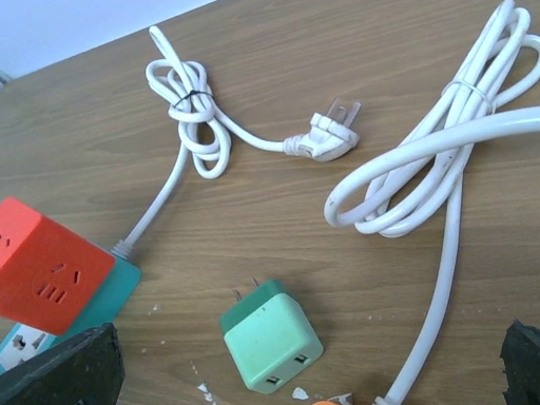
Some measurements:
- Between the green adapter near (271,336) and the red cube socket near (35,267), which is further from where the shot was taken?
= red cube socket
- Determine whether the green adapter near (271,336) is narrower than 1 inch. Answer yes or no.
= No
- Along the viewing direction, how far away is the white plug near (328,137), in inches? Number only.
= 10.6
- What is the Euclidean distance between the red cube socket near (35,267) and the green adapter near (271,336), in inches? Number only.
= 5.8
